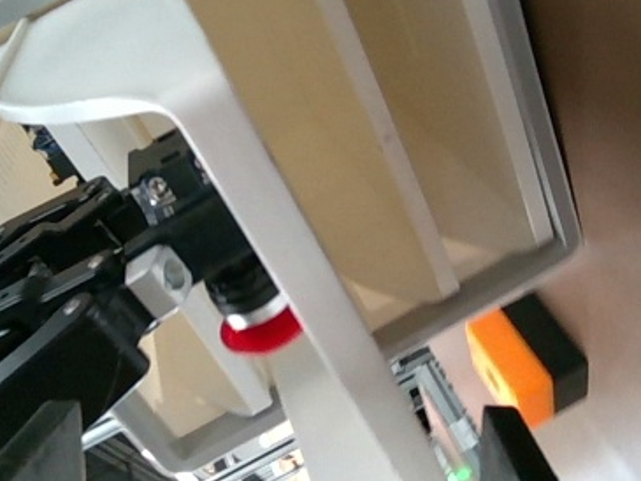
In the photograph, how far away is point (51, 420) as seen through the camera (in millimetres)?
142

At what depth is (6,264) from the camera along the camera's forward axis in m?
0.276

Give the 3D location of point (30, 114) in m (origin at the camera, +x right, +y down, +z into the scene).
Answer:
(-0.084, -0.036, 0.193)

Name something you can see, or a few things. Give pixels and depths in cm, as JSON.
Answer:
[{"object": "red button", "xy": [260, 329], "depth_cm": 30.0}, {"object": "handle strip", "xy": [283, 283], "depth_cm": 20.4}]

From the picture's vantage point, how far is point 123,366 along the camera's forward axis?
0.791 ft

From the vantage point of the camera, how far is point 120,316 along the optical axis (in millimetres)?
240

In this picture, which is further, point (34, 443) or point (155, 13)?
point (155, 13)

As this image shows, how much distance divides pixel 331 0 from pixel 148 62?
146mm

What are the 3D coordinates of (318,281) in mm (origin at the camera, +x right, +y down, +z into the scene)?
(-1, 12, 206)

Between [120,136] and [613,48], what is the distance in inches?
8.80

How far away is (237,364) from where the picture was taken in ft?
1.310

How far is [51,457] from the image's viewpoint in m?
0.139

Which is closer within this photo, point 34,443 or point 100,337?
point 34,443

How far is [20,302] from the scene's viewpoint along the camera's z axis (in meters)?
0.248

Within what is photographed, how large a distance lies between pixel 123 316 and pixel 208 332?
0.464 feet

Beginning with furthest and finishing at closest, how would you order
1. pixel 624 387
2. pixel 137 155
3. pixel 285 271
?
pixel 624 387
pixel 137 155
pixel 285 271

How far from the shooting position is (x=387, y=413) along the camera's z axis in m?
0.226
